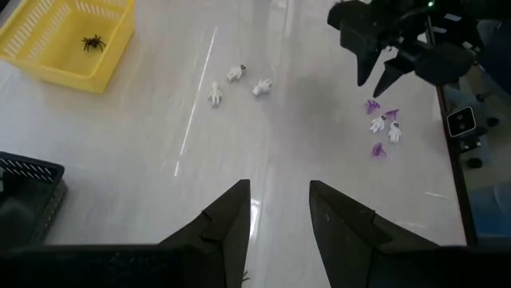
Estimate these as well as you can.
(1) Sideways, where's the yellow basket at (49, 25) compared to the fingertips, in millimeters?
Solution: Best guess: 294 millimeters left.
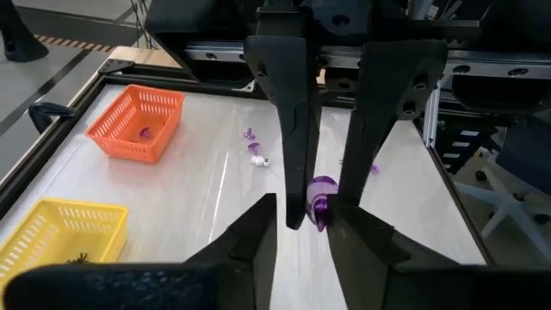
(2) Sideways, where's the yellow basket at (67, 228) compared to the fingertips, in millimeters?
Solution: Best guess: 299 millimeters left.
